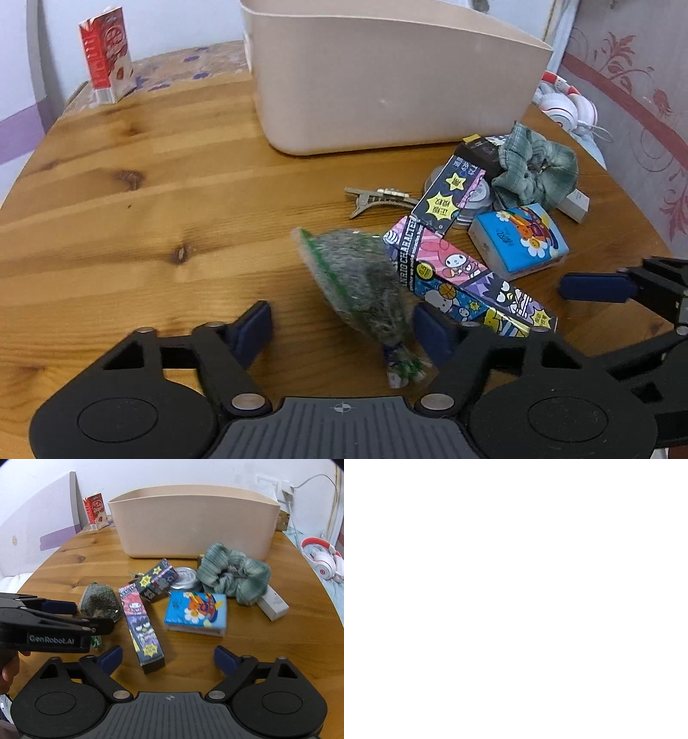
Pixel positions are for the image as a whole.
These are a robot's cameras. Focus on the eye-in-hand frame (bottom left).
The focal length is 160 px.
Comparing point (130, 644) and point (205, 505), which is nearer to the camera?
point (130, 644)

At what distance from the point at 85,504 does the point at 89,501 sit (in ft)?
0.104

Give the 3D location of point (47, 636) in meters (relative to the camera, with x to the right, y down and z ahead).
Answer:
(-0.081, 0.023, 0.080)

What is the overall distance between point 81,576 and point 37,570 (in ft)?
0.779

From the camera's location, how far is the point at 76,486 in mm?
542

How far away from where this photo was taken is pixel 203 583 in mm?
196

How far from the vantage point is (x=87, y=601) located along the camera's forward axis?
172mm

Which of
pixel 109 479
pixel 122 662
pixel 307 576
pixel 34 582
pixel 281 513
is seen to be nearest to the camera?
pixel 122 662

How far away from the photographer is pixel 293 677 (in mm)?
61

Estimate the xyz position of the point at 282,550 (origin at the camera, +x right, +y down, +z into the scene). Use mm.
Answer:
(262, -121, 306)

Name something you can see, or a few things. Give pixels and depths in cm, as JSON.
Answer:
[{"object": "beige plastic storage bin", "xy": [193, 523], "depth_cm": 21.5}, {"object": "blue tissue pack", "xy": [197, 610], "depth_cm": 16.7}, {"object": "round wooden table", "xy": [193, 657], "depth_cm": 15.2}]

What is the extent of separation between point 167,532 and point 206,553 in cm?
8.8

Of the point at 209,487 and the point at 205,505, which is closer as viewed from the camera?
the point at 205,505

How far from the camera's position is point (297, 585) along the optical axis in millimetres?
218

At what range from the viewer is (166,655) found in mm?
156

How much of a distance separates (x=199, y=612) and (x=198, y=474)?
1.880 ft

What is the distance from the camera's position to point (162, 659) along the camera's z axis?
0.440ft

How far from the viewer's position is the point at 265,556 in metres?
0.246
